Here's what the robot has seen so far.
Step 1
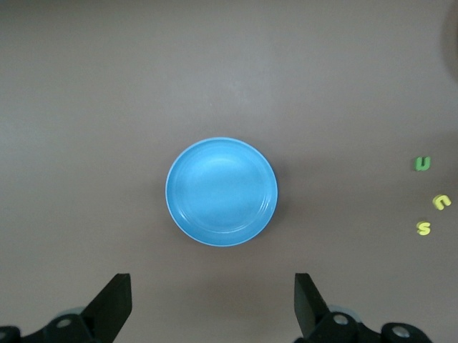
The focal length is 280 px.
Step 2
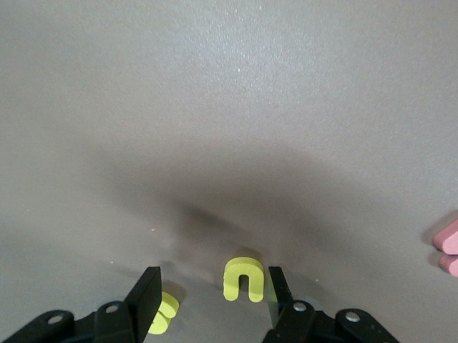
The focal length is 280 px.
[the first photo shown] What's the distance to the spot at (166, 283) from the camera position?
Maybe 55 cm.
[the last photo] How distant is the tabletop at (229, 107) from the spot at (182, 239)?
I get 8 cm.
